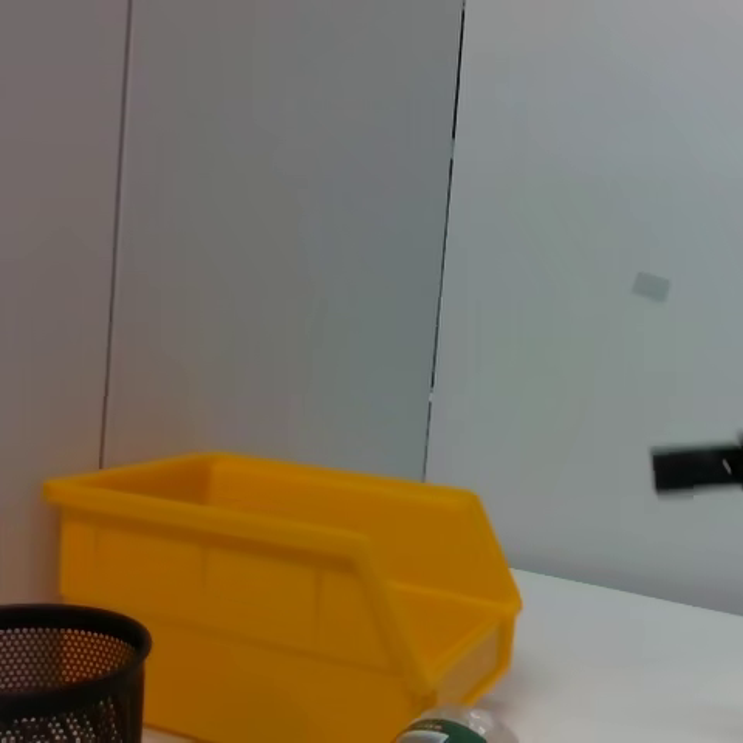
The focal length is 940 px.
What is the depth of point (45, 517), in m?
0.491
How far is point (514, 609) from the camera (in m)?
0.529
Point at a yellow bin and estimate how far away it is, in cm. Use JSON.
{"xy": [318, 604], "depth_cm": 43.4}
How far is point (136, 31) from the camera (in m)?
0.510
